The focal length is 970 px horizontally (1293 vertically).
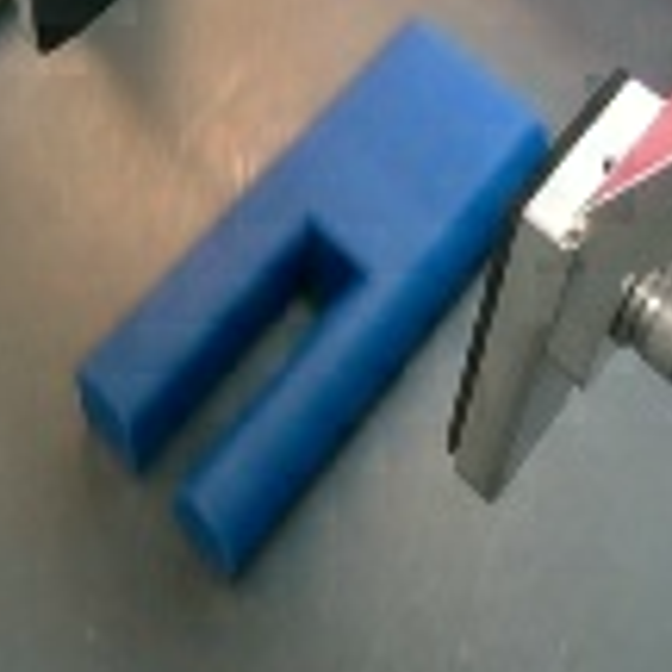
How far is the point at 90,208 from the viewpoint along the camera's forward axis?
8.14 inches

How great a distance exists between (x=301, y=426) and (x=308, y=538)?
0.017 m

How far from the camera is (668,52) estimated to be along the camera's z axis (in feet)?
0.814

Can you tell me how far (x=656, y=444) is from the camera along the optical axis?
0.645 feet

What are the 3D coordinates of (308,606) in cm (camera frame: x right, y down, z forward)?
(-0.5, 3.6, 17.3)

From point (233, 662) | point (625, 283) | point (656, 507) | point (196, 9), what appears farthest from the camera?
point (196, 9)

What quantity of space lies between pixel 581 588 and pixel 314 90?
0.341 ft

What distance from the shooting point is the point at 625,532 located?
0.614 ft

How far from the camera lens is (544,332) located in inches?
4.68

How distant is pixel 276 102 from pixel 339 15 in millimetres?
28

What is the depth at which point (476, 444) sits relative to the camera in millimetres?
137

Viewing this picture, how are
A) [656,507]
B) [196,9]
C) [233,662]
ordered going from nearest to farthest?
[233,662] → [656,507] → [196,9]

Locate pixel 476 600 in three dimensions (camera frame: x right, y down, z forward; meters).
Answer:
(0.025, 0.036, 0.177)

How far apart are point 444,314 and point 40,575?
0.090 meters

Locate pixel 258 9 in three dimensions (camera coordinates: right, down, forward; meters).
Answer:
(-0.020, -0.060, 0.240)

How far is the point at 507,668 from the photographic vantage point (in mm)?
172

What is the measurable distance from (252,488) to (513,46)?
0.394 feet

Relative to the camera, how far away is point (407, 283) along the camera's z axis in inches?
7.43

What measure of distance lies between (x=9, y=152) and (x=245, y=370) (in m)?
0.068

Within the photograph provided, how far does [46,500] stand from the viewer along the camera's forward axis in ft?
0.574

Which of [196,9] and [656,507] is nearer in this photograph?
[656,507]

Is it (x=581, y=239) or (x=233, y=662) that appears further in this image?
(x=233, y=662)
